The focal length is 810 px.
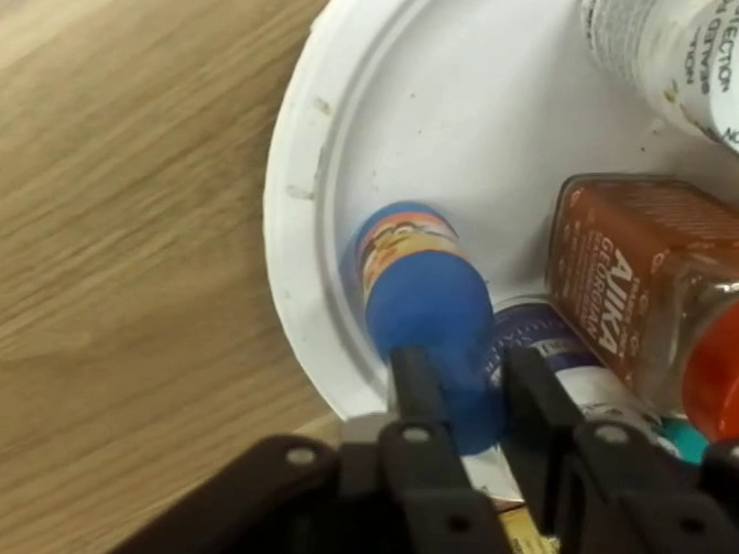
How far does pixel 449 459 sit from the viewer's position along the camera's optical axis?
122mm

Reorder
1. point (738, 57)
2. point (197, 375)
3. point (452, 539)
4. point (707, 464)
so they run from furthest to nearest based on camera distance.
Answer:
point (197, 375) → point (738, 57) → point (707, 464) → point (452, 539)

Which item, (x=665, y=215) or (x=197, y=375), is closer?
(x=665, y=215)

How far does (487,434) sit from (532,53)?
0.129 metres

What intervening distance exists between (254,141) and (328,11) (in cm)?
4.8

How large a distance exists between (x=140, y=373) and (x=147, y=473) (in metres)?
0.041

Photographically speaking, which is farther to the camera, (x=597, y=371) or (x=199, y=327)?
(x=199, y=327)

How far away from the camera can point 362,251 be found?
0.242 meters

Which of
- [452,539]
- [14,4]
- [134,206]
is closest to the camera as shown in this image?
[452,539]

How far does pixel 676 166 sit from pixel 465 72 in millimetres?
79

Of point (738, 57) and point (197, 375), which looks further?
point (197, 375)

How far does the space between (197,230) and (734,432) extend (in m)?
0.161

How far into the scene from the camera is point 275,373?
280 millimetres

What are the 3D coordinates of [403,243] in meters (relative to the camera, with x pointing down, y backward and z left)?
(-0.009, -0.221, -0.009)

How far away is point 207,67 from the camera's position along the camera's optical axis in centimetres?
23.7

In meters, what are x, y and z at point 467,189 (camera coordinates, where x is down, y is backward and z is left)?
(-0.028, -0.261, -0.031)

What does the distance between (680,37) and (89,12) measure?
0.510 ft

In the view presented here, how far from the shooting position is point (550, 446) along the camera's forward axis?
138mm

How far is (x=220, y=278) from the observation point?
0.263 metres

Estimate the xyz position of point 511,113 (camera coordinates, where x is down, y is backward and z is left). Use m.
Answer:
(-0.050, -0.254, -0.044)

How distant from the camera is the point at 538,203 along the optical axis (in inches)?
10.50

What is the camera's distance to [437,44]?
0.242 m

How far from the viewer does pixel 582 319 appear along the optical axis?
24.6cm
